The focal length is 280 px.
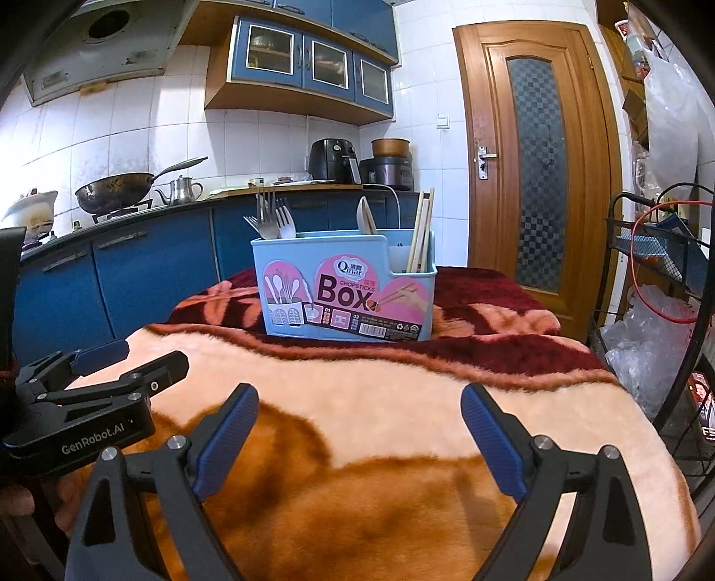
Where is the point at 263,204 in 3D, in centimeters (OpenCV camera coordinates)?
(-11.3, -12.7, 29.8)

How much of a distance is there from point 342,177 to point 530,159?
3.183 feet

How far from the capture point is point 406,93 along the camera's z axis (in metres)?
1.324

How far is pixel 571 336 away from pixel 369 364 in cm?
146.9

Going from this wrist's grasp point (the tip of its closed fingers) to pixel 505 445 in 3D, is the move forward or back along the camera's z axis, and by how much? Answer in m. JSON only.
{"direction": "back", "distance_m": 0.060}

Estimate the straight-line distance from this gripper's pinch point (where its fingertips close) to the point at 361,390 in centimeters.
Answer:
7.9

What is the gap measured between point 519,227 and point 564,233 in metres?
0.248

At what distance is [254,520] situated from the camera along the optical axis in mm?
101

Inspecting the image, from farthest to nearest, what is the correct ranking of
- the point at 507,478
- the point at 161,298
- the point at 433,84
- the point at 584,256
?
the point at 433,84
the point at 584,256
the point at 161,298
the point at 507,478

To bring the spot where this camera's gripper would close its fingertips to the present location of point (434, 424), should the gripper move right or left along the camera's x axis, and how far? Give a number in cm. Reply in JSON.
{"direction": "right", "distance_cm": 5.0}

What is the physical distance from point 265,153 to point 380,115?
758mm

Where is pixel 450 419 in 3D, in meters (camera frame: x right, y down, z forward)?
(0.062, 0.074, 0.168)

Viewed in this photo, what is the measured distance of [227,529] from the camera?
9.3 centimetres

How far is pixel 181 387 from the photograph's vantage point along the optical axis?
20.3 centimetres

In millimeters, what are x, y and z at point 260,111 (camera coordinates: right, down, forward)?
(-529, -1076, 1120)

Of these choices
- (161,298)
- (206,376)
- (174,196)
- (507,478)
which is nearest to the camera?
(507,478)

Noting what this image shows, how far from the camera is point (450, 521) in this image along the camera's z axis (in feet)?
0.324

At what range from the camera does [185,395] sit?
0.636 ft

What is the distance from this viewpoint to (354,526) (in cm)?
10.2

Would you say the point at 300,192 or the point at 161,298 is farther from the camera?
the point at 300,192

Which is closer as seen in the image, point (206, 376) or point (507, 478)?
point (507, 478)

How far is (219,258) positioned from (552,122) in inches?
62.71

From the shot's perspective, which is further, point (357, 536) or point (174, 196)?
point (174, 196)

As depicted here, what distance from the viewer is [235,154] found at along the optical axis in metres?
1.117

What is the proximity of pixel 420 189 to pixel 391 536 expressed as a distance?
1.725m

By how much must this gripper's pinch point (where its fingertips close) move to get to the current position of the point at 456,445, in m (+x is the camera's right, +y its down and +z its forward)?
(0.060, 0.047, 0.018)

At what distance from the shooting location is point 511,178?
110.0 cm
